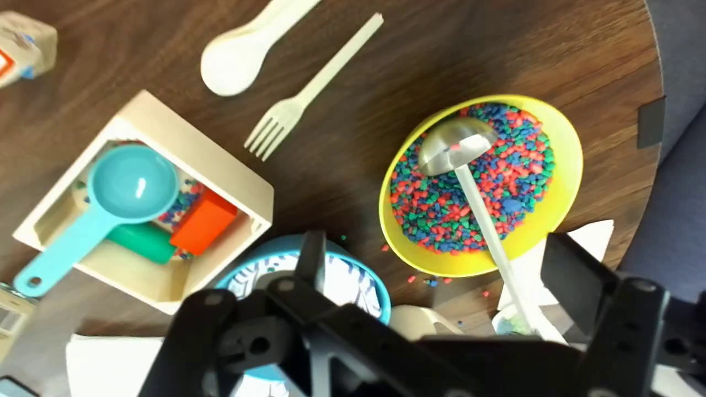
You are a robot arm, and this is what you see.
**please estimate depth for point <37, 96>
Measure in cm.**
Approx. 30.6 cm.

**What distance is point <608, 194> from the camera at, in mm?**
Approx. 446 mm.

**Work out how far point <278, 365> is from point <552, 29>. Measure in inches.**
Approx. 13.8 in.

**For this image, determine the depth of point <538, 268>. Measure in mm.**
Approx. 489 mm.

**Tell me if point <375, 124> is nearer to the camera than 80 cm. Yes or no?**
Yes.

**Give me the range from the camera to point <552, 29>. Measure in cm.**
Approx. 34.1 cm.

